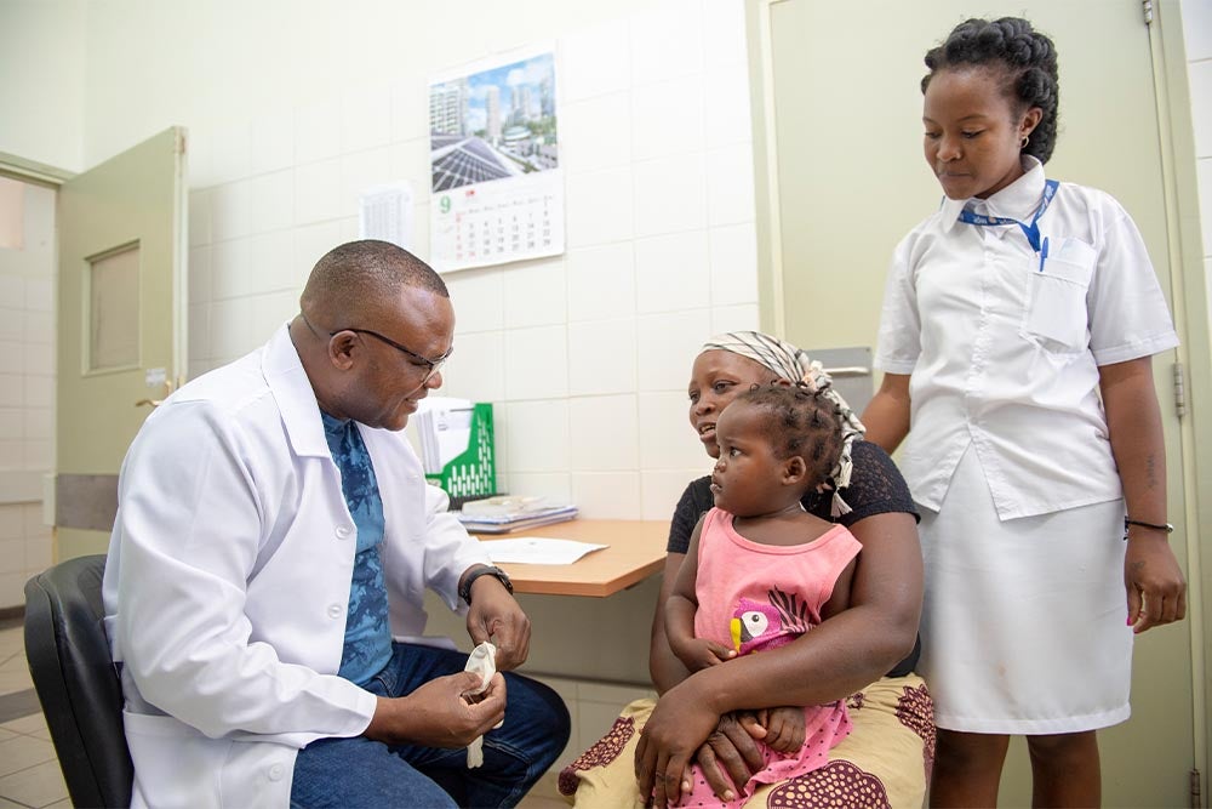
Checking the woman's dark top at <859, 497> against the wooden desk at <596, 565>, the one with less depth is the woman's dark top.
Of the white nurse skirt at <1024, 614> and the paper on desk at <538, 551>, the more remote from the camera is the paper on desk.
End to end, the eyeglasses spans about 19.6 centimeters.
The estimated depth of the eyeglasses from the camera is 107.9 centimeters.
